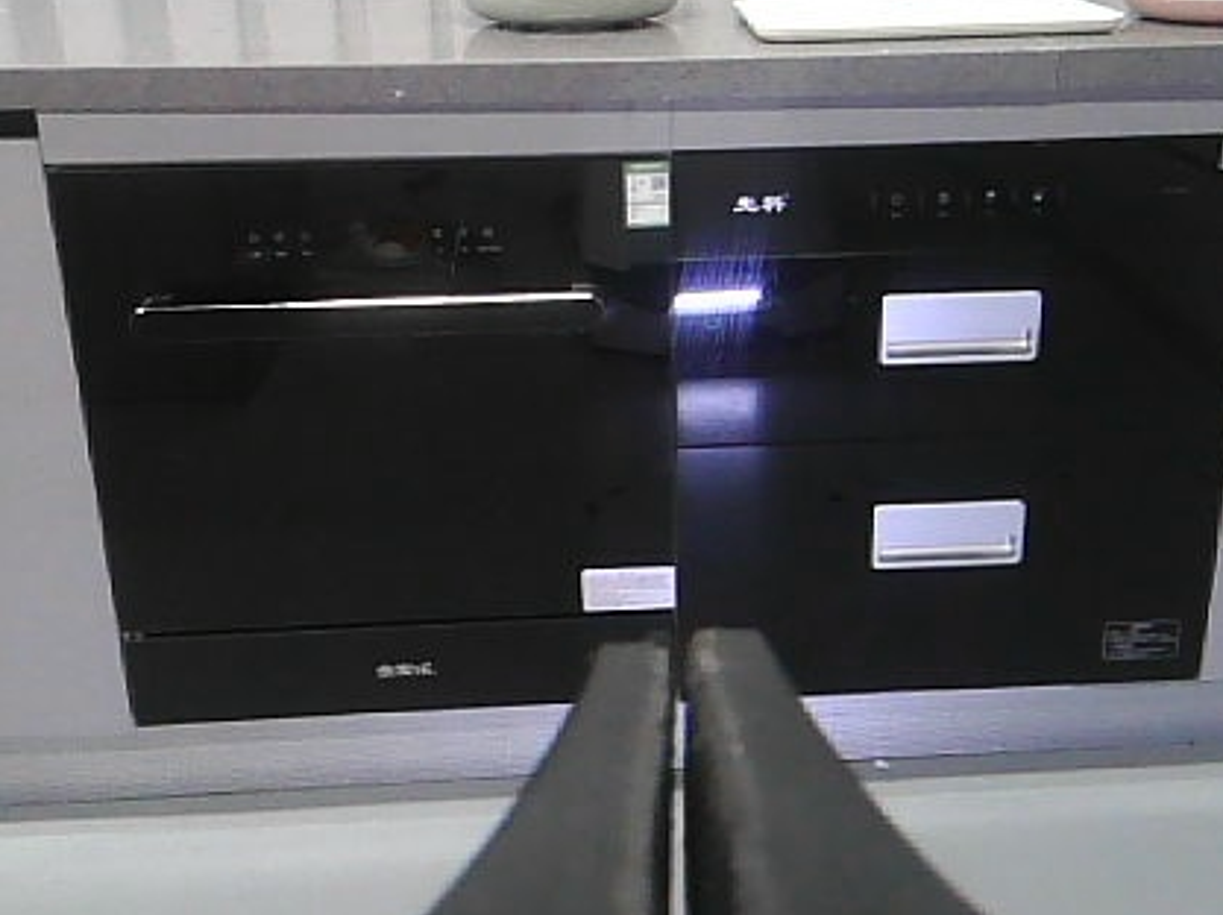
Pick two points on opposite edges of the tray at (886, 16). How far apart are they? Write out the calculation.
True size ≈ 38.5 cm
Endpoints: (743, 20), (1119, 10)
Size in the image = √((1119 − 743)² + (20 − 10)²) = 376 px
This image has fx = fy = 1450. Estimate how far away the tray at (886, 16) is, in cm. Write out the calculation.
Depth = focal length × true size ÷ size in the image = 1450 × 38.5 ÷ 376 = 148.5 cm
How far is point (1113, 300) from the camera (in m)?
1.466
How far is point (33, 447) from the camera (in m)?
1.442
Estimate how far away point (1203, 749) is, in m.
1.673
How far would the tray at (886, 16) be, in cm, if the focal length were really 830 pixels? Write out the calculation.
Depth = focal length × true size ÷ size in the image = 830 × 38.5 ÷ 376 = 85.0 cm
